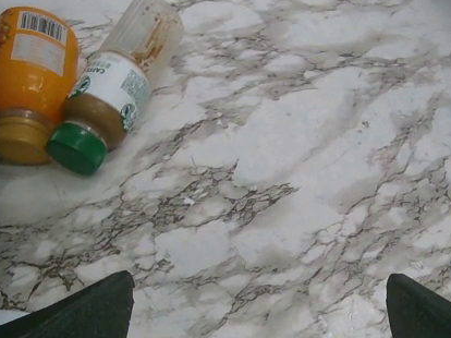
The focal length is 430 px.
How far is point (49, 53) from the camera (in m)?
0.330
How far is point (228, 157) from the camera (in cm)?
37.2
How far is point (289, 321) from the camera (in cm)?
31.5
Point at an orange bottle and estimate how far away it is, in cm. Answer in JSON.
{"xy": [33, 60], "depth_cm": 32.0}
